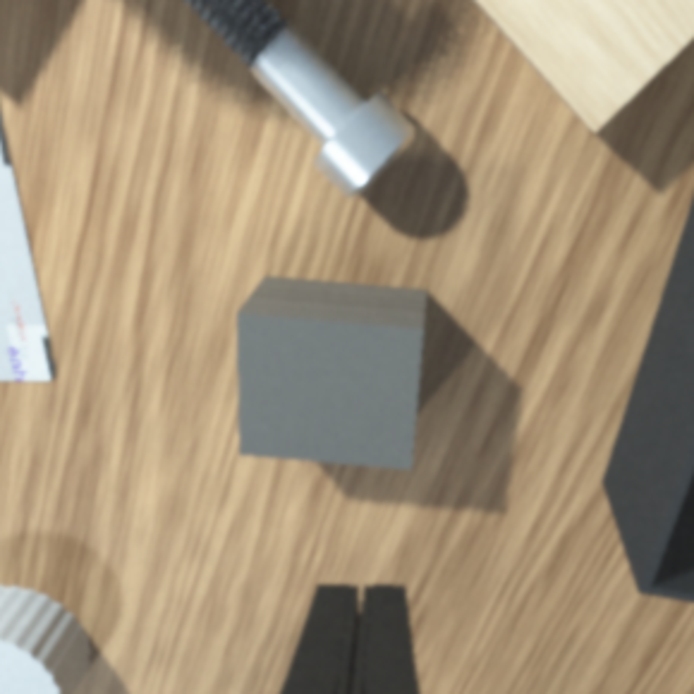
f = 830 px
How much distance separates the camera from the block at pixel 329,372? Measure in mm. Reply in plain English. That's 216 millimeters.
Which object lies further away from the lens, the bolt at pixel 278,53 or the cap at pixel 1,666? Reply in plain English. The cap is the more distant one.
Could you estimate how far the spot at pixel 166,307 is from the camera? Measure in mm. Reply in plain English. Looks like 252 millimeters.
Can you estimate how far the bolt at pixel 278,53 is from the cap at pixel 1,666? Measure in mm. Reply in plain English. About 213 millimeters apart.
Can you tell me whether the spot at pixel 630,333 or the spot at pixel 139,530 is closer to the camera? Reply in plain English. The spot at pixel 630,333 is closest.
